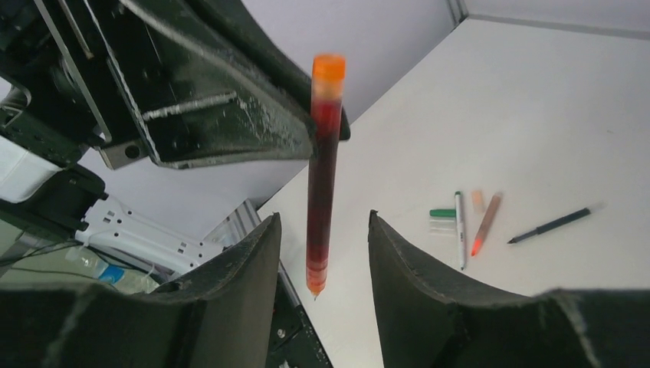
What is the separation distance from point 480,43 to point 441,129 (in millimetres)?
253

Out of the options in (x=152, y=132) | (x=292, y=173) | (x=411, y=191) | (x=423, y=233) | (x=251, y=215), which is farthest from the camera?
(x=292, y=173)

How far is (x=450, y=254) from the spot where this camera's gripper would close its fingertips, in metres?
0.394

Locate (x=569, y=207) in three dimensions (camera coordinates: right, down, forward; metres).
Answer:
(0.322, 0.031, 0.437)

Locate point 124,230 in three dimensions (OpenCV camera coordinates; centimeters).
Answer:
(-27.8, 6.3, 44.8)

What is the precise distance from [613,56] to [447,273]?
66.6 centimetres

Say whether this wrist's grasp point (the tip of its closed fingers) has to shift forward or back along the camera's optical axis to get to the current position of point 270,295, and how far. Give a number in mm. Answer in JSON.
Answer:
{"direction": "back", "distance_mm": 38}

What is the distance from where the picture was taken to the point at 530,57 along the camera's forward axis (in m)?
0.627

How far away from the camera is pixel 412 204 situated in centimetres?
57.6

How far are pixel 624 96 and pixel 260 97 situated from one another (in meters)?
0.605

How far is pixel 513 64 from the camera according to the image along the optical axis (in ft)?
2.096

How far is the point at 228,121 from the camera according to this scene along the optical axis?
0.124m

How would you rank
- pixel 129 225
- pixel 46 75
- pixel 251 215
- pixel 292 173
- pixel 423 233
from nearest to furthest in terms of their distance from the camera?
pixel 46 75 < pixel 129 225 < pixel 423 233 < pixel 251 215 < pixel 292 173

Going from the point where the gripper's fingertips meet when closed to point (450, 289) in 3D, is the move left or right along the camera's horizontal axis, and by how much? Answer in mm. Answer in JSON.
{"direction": "right", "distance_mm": 28}

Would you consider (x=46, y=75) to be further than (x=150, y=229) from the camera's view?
No

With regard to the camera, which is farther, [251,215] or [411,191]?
[251,215]

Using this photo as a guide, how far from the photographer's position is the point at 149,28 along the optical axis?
0.129 metres

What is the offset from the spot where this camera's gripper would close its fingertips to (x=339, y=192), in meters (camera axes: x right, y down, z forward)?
(0.027, 0.000, 0.544)

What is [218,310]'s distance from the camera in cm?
5.9

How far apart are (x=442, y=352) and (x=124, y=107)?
0.151 meters

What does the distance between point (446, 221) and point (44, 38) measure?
1.656 feet

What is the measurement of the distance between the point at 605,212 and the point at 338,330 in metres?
0.398

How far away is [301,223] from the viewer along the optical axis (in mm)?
702

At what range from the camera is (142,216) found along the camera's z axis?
47.3cm

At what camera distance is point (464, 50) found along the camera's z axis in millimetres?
743

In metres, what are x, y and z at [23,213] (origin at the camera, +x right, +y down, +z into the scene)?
(-0.352, 0.034, 0.378)
